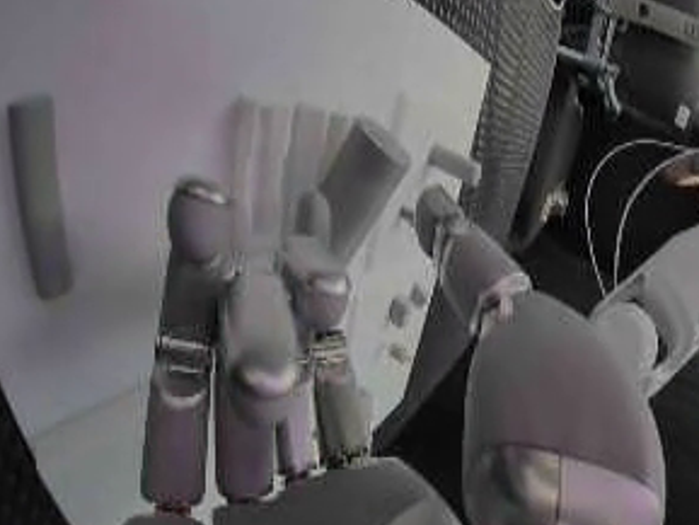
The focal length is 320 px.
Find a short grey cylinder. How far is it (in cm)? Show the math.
Pixel: (371, 165)
Edges: (328, 172), (384, 206)
Size in the image = sqrt((384 - 328)^2 + (206 - 172)^2) = 66 px
Actual size ≈ 2.9 cm
Distance = focal length * actual size / size in the image = 320 * 2.9 / 66 = 14.1 cm
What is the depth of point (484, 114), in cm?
33.6
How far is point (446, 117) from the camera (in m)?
0.259
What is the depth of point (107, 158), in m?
0.086
